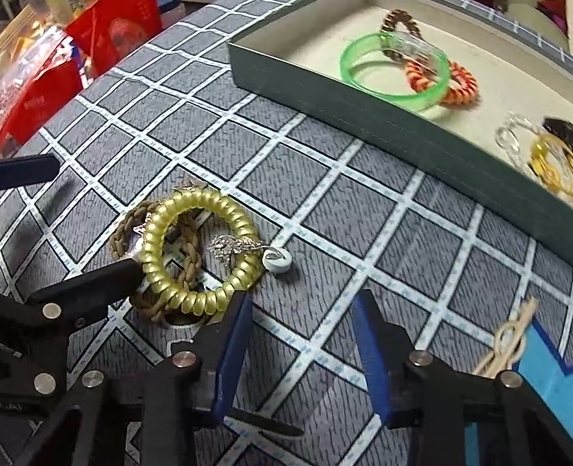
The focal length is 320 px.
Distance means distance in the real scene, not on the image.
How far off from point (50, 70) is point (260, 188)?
320mm

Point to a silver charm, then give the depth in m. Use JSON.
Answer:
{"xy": [240, 247], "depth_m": 0.135}

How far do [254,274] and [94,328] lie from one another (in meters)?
0.084

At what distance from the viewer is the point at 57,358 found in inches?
2.94

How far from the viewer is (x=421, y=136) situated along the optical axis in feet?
0.458

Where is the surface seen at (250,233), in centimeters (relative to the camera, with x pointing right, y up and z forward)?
(-1.6, 0.0, 13.7)

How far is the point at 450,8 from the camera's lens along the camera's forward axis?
0.218m

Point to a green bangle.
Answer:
[391,68]

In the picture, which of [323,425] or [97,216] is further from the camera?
[97,216]

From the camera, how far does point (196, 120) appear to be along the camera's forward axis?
0.605 feet

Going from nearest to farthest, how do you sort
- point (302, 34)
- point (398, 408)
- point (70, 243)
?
point (398, 408)
point (70, 243)
point (302, 34)

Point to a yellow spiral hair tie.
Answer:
(199, 252)

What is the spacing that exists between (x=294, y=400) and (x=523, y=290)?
0.122 m

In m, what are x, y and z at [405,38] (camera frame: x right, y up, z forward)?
(0.083, 0.137, 0.180)

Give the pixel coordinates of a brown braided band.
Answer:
(130,229)

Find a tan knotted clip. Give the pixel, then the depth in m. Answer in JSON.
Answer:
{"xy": [508, 342], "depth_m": 0.111}

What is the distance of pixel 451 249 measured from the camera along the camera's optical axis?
0.137 metres

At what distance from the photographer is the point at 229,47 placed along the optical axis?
0.559ft

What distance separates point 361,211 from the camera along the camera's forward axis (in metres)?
0.149

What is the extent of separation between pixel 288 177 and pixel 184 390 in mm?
117

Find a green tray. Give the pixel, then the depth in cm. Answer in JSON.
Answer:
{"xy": [411, 148], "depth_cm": 15.1}

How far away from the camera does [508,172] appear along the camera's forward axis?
0.389 feet

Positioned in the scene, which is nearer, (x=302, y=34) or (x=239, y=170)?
(x=239, y=170)
